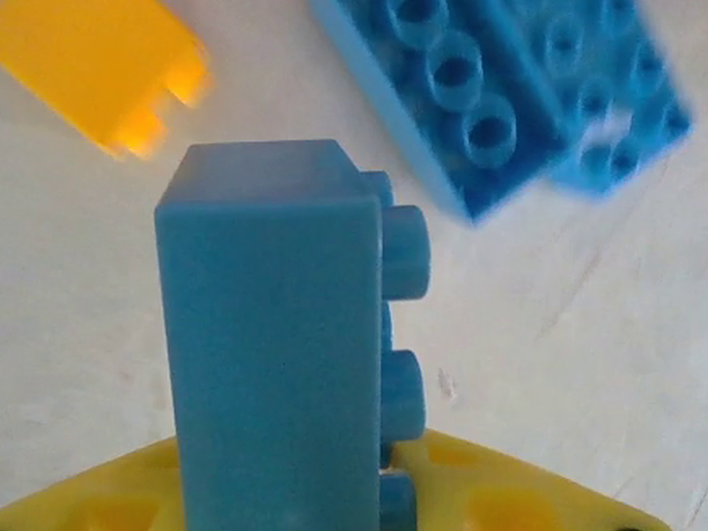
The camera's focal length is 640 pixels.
Please give distance of the surface at <695, 134> from the surface at <41, 207>.
I'd say 6.9 inches.
Please give distance of the surface at <49, 157> from the surface at <658, 240>.
I'd say 6.5 inches.
Please give distance of the surface at <313, 295> from the surface at <51, 217>.
I'd say 4.4 inches.
Compute the depth of the surface at <630, 368> in camera coordinates.
Depth: 7.9 inches.
Camera distance of the surface at <658, 240>?
About 7.5 inches.
Has the surface at <313, 295> got more than 3 inches of space between it and the camera? Reply YES or NO.
NO
The surface at <695, 134>: less than 16 inches from camera? Reply YES or NO.
YES
Depth reading at the surface at <51, 217>?
Around 5.7 inches.
